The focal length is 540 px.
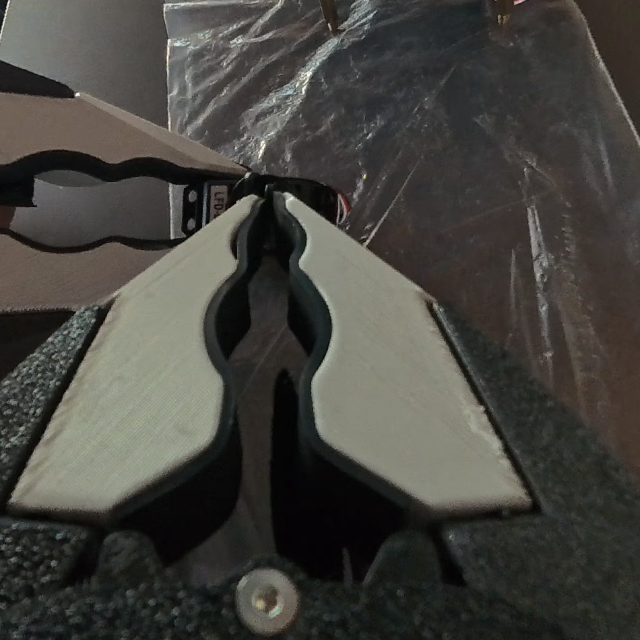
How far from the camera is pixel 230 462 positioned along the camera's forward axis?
0.077 metres

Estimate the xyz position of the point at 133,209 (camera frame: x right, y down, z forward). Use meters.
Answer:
(-0.084, -0.051, 0.230)

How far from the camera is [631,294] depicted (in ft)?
0.583

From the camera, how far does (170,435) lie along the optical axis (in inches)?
2.87

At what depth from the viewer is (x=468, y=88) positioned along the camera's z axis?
209 millimetres

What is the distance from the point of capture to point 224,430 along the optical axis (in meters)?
0.074

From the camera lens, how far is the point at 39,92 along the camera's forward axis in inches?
6.11

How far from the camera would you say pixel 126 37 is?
26.2cm

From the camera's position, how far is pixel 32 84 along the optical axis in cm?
15.4

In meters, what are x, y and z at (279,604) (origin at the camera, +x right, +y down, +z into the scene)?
(-0.004, 0.027, 0.057)

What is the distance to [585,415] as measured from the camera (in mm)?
172
